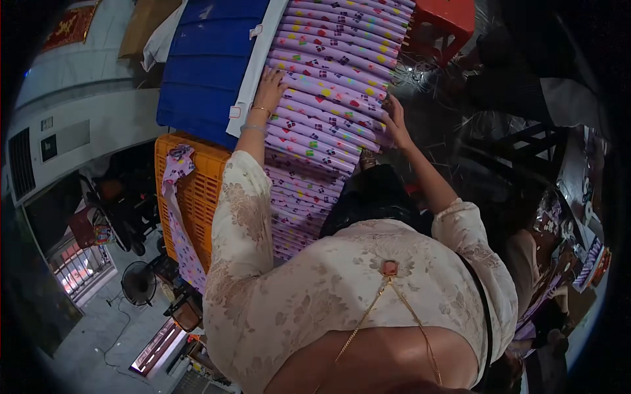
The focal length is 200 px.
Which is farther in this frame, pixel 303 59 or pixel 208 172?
pixel 208 172

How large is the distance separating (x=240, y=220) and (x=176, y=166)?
416 mm

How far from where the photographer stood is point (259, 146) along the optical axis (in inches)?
15.90

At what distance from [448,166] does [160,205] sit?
1.65 m

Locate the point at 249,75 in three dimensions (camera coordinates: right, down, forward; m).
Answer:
(-0.147, -0.309, 0.410)

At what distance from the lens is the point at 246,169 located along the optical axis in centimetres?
33.5

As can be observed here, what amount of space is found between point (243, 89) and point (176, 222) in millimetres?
525

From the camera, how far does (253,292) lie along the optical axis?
19.7 cm

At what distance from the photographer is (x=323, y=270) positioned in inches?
8.71

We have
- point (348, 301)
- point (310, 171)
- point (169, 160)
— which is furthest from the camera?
point (310, 171)

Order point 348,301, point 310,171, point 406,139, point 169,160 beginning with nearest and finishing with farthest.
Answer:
point 348,301 < point 406,139 < point 169,160 < point 310,171

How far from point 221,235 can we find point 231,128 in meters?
0.33

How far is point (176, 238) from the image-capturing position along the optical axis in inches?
26.47

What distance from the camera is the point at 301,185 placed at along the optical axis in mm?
906

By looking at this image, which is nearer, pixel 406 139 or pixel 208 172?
pixel 406 139

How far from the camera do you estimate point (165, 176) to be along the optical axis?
0.50 m

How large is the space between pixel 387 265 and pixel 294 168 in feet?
2.38

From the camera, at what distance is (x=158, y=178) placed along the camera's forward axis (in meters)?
0.65

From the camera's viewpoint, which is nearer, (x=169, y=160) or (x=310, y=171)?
(x=169, y=160)

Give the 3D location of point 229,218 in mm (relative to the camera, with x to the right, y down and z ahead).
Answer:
(-114, 26, 271)

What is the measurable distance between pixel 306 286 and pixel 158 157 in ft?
2.58

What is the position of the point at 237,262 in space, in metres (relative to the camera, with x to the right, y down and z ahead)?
(-0.088, 0.075, 0.228)

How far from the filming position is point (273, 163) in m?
0.91
